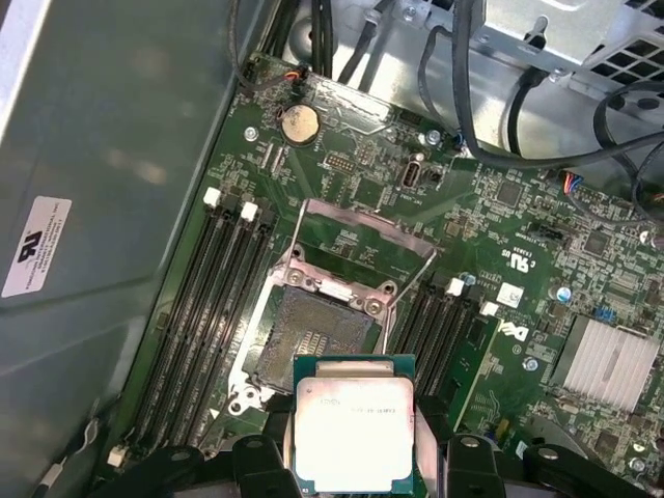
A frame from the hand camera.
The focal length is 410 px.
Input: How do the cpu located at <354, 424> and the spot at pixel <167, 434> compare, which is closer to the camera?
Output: cpu located at <354, 424>
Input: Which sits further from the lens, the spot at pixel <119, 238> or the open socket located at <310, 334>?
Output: open socket located at <310, 334>
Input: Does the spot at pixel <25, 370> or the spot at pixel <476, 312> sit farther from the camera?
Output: spot at pixel <476, 312>
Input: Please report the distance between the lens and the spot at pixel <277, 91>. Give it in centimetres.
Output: 22.8
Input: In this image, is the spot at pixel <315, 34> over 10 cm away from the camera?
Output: Yes.
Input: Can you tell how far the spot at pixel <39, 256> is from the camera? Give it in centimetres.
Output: 12.2
